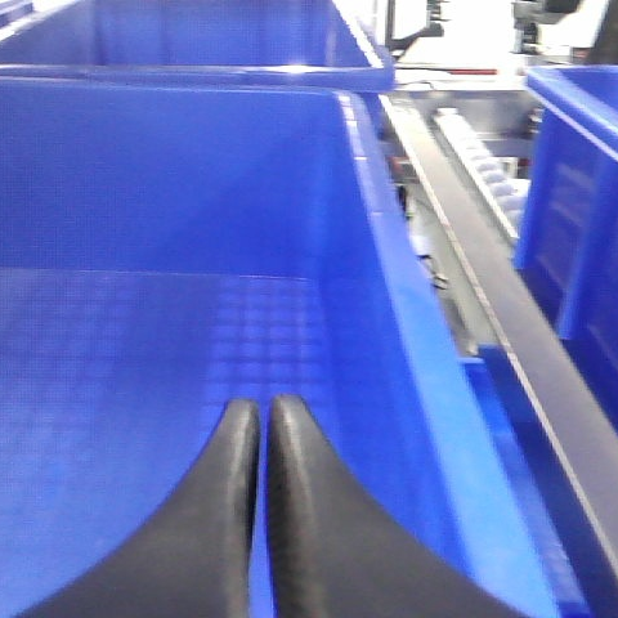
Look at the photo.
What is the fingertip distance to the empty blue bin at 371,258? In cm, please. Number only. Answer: 18
